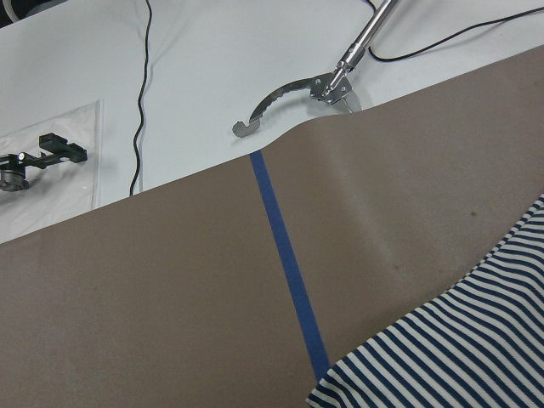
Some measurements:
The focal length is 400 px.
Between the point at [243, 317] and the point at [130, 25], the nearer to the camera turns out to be the point at [243, 317].
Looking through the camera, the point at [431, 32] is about 509 millimetres away.
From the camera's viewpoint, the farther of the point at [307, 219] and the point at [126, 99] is the point at [126, 99].
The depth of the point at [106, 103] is 591 millimetres.
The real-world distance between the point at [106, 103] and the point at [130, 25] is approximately 190 millimetres.
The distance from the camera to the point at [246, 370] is 234 millimetres.
